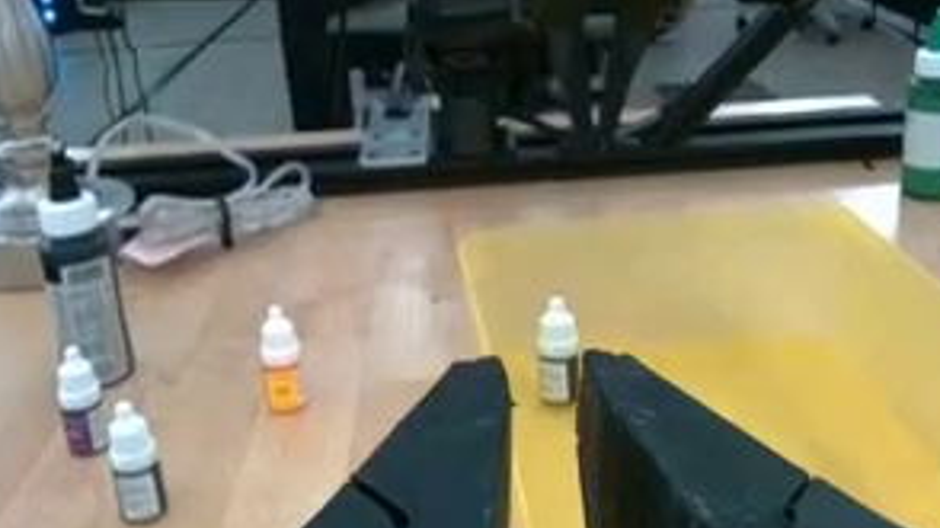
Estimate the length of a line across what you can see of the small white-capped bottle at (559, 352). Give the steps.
Actual size ≈ 5.0 cm
Edge pixels: (559, 299), (559, 404)
Size in pixels = 404 − 299 = 105 px
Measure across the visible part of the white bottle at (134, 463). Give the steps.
Actual size ≈ 4.9 cm
Edge pixels: (123, 400), (146, 523)
Size in pixels = √((146 − 123)² + (523 − 400)²) = 125 px
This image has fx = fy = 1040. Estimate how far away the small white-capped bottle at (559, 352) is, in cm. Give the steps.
Distance = focal length × actual size ÷ size in pixels = 1040 × 5.0 ÷ 105 = 49.5 cm
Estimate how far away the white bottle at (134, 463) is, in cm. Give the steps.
Distance = focal length × actual size ÷ size in pixels = 1040 × 4.9 ÷ 125 = 40.8 cm
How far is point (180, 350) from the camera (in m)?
0.551
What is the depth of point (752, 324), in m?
0.520
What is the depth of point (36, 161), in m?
0.667
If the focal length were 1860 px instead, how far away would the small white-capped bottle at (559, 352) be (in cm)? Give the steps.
Distance = focal length × actual size ÷ size in pixels = 1860 × 5.0 ÷ 105 = 88.6 cm
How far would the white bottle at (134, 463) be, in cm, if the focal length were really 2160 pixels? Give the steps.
Distance = focal length × actual size ÷ size in pixels = 2160 × 4.9 ÷ 125 = 84.7 cm
